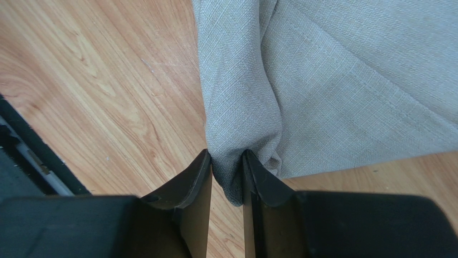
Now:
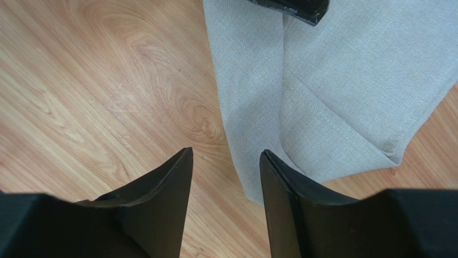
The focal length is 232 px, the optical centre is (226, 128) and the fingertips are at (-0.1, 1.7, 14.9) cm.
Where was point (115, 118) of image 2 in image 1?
[149, 72]
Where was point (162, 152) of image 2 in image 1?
[199, 118]
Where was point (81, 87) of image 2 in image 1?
[115, 31]
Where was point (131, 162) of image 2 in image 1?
[163, 126]
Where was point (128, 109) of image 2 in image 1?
[165, 61]
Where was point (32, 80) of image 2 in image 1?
[65, 20]
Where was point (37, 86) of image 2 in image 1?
[71, 27]
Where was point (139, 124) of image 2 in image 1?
[175, 81]
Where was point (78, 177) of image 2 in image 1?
[108, 134]
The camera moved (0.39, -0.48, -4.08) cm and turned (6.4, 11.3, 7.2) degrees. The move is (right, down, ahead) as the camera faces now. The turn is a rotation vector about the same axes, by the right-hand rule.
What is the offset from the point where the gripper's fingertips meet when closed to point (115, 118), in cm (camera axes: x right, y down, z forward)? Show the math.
Match in image 1: (149, 72)
Lens distortion: small
With the camera's turn undone = (149, 72) rotated by (-6.4, -11.3, -7.2) degrees = (91, 109)
Parallax in x = 91 - 115 = -24 px
Pixels from centre = 91 - 226 = -135 px
Depth = (focal length * move right - pixels from centre * move ahead) / parallax = (232 * 0.39 - (-135) * (-4.08)) / (-24) = (90.48 - 550.8) / (-24) = -460.32 / (-24) = 19.2 cm
Right of the camera = (x - centre x) * depth / focal length = (115 - 226) * 19.2 / 232 = -9.2 cm
Down from the camera = (y - centre y) * depth / focal length = (118 - 128) * 19.2 / 232 = -0.8 cm
Offset = (right, down, depth) - fingertips = (-9.2, -0.8, 19.2) - (-0.1, 1.7, 14.9) = (-9.1, -2.5, 4.3) cm
Would the fingertips close on that exact spot? no
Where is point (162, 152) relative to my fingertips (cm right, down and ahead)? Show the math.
Match in image 1: (199, 118)
Lens distortion: small
With the camera's turn undone = (199, 118) rotated by (-6.4, -11.3, -7.2) degrees = (151, 151)
Parallax in x = 151 - 162 = -11 px
Pixels from centre = 151 - 226 = -75 px
Depth = (focal length * move right - pixels from centre * move ahead) / parallax = (232 * 0.39 - (-75) * (-4.08)) / (-11) = (90.48 - 306) / (-11) = -215.52 / (-11) = 19.6 cm
Right of the camera = (x - centre x) * depth / focal length = (162 - 226) * 19.6 / 232 = -5.4 cm
Down from the camera = (y - centre y) * depth / focal length = (152 - 128) * 19.6 / 232 = 2.0 cm
Offset = (right, down, depth) - fingertips = (-5.4, 2.0, 19.6) - (-0.1, 1.7, 14.9) = (-5.3, 0.3, 4.7) cm
Would the fingertips close on that exact spot? no
